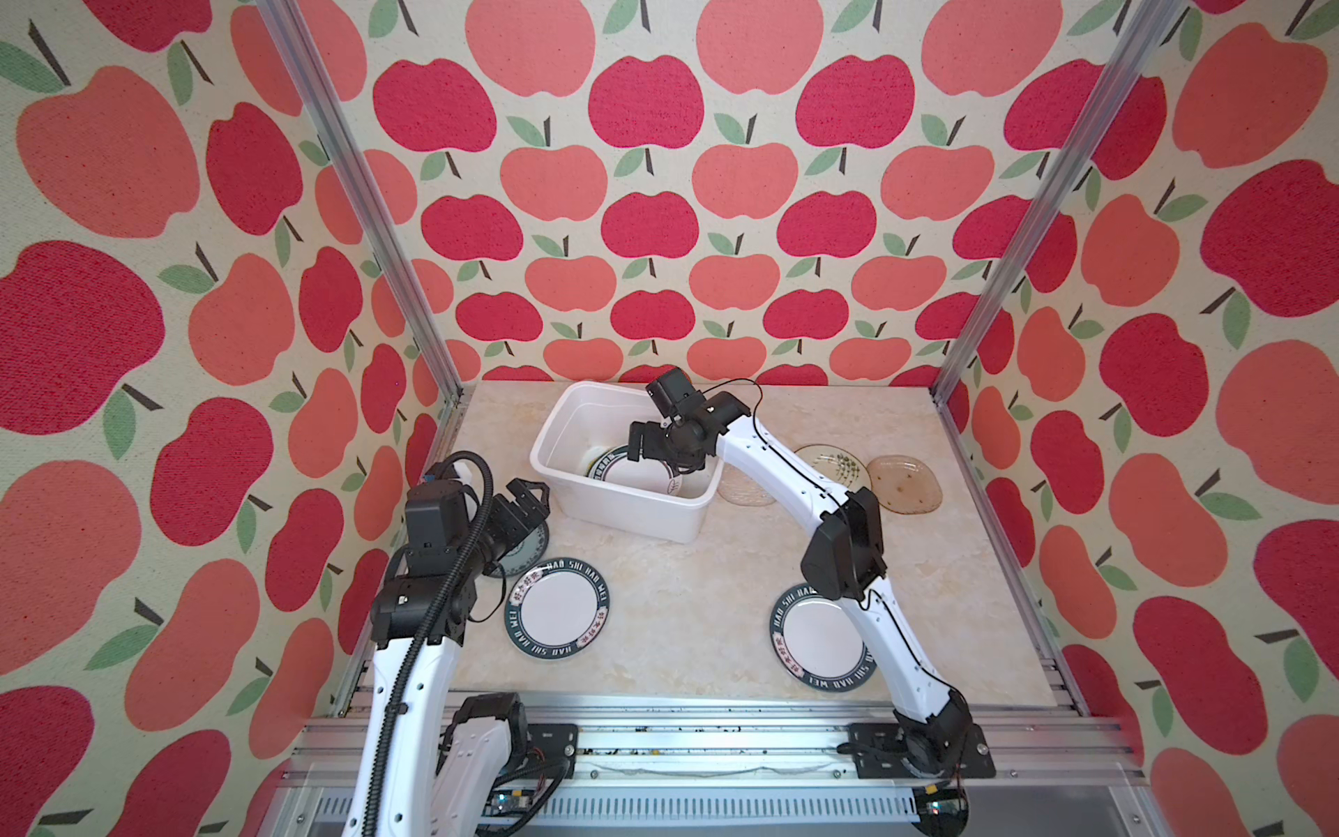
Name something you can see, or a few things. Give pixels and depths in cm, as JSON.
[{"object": "aluminium base rail", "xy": [609, 768], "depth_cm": 74.4}, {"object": "beige speckled plate", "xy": [904, 484], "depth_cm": 106.9}]
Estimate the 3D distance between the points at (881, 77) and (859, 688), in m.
0.96
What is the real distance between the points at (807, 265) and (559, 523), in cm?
71.9
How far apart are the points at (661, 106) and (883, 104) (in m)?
0.36
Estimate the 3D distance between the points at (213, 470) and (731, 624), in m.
0.76
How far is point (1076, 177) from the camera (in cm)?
85.3
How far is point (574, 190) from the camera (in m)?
0.92
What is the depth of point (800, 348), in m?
1.19
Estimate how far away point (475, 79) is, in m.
0.79
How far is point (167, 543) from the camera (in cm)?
56.1
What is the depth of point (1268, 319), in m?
0.58
